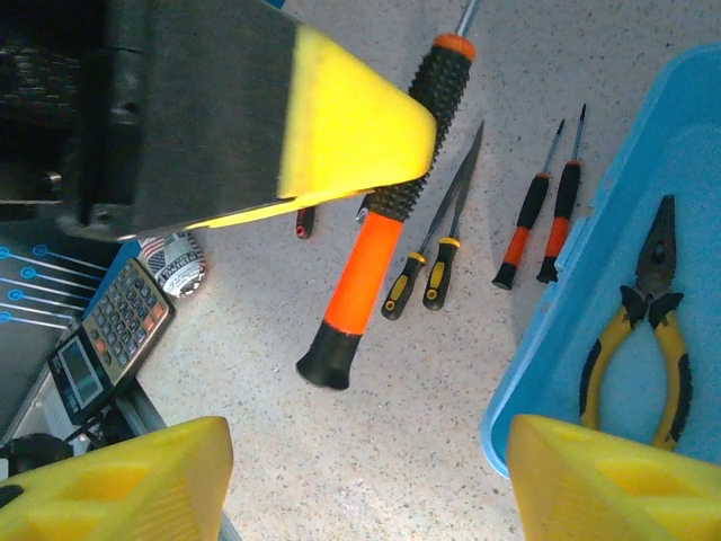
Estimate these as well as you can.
Query: To spot the black-and-orange screwdriver at pixel [532, 205] near the end of an edge-to-edge sweep of the photo, should the sweep begin at the right or left edge?
Result: left
Query: From the camera's view, which side of the gripper is the black-and-orange screwdriver at pixel [532, 205] not on, right or left?
Result: left
Query: If a printer prints this photo starting from its top edge, which of the yellow-and-black screwdriver at pixel [436, 287] or the black-and-orange screwdriver at pixel [532, 205] gets printed first?
Result: the black-and-orange screwdriver
